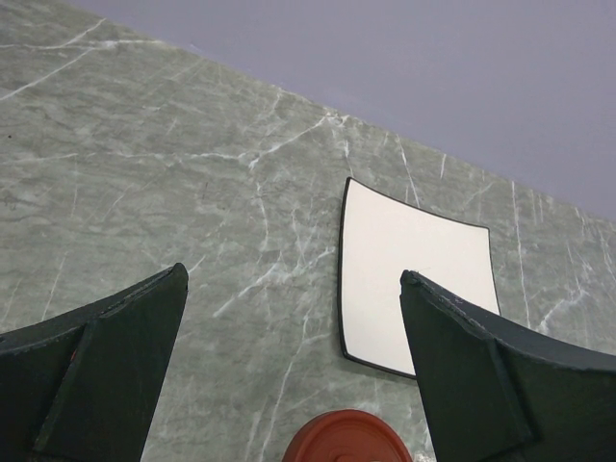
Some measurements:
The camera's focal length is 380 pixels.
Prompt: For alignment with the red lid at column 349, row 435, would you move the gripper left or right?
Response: From what I can see, right.

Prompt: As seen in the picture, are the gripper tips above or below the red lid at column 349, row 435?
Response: The gripper tips appear above the red lid at column 349, row 435 in the picture.

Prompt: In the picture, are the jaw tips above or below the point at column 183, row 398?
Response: The jaw tips appear above the point at column 183, row 398 in the picture.

